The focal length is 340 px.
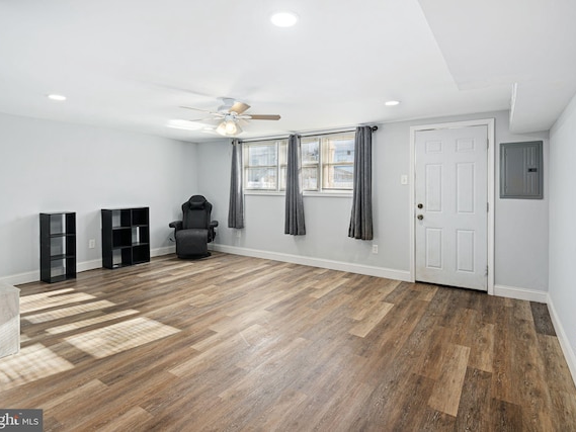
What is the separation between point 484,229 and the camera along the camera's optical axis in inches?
161

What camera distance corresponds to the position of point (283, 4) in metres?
1.80

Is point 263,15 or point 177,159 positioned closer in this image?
point 263,15

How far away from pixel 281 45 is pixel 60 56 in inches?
65.9

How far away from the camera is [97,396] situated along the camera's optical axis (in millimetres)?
2103

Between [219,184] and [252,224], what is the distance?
1.17 metres

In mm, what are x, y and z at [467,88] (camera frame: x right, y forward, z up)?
(1104, 2052, 785)

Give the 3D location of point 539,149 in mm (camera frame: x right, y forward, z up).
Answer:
(2822, 3725, 750)

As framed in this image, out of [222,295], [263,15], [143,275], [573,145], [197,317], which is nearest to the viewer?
[263,15]

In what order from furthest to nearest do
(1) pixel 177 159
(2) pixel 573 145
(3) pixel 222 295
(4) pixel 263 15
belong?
(1) pixel 177 159
(3) pixel 222 295
(2) pixel 573 145
(4) pixel 263 15

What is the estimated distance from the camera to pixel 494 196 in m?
4.00

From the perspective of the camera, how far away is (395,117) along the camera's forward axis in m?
4.48

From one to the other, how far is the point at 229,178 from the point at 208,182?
0.62 meters

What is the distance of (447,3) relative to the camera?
113cm

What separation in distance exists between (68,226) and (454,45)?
5.31 m

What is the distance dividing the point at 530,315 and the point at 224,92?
384 centimetres

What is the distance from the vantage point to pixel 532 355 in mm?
2563

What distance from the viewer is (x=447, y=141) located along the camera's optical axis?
4307 millimetres

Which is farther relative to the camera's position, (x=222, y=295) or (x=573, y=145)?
(x=222, y=295)

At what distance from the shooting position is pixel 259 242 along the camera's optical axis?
20.8 feet

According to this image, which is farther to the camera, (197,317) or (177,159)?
(177,159)

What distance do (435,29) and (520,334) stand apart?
9.27 ft

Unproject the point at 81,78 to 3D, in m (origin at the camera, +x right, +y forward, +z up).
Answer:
(-1.83, 3.04, 1.22)
